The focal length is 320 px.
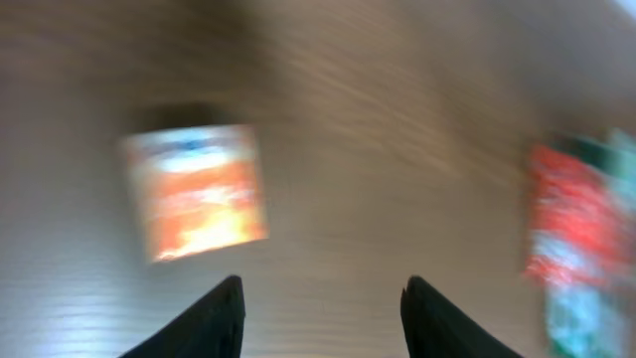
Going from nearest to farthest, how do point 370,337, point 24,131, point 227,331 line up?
point 227,331 < point 24,131 < point 370,337

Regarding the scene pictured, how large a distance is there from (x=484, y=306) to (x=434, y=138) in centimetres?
20.4

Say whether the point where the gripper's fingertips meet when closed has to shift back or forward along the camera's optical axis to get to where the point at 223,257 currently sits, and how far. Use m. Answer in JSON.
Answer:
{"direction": "forward", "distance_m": 0.132}

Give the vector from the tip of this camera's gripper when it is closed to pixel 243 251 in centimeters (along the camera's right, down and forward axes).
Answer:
(-5.5, 1.8, 13.9)

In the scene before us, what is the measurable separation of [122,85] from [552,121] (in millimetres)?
516

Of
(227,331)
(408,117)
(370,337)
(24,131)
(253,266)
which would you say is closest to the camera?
(227,331)

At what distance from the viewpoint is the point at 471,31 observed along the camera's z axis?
368 mm

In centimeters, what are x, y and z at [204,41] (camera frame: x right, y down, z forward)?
(-8.1, -9.6, 22.4)

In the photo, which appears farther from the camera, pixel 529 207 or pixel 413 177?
pixel 529 207

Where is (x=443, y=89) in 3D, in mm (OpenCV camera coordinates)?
(131, -97, 342)

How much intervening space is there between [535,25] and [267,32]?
1.292ft

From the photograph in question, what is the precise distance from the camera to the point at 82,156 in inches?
7.43

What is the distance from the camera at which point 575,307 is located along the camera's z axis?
0.45 metres

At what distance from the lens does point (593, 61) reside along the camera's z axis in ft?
1.70

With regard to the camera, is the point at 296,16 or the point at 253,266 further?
the point at 296,16

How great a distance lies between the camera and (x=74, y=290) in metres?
0.18

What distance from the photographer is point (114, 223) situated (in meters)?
0.20

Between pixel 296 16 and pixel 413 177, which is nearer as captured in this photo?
pixel 296 16

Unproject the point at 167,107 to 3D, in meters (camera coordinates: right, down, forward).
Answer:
(-0.101, -0.047, 0.212)

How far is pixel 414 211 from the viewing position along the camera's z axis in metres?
0.32

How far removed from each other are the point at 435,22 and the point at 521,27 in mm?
166

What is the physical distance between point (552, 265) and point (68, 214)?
0.51 m

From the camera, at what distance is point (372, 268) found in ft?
0.95

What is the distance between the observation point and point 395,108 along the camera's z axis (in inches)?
12.13

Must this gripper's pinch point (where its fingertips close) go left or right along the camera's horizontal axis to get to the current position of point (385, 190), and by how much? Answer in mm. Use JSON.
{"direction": "right", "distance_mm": 61}

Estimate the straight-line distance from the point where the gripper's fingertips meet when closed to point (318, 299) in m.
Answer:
0.18

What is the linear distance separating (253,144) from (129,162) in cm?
8.2
